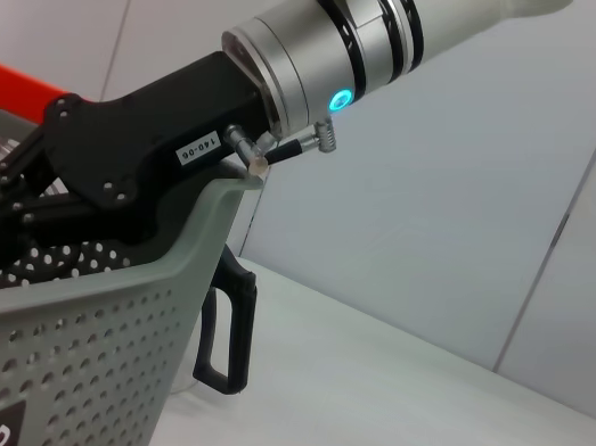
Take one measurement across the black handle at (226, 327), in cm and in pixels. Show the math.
True span ≈ 9.9 cm
Edge pixels: (218, 391), (236, 260)
Span in pixels = √((236 − 218)² + (391 − 260)²) = 132 px
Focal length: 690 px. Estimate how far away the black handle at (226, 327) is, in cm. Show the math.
Depth = focal length × true span / span in pixels = 690 × 9.9 / 132 = 51.8 cm
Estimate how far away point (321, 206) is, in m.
0.964
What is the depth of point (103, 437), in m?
0.302
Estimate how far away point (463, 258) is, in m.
0.904
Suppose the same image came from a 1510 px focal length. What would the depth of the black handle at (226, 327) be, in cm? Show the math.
Depth = focal length × true span / span in pixels = 1510 × 9.9 / 132 = 113.2 cm
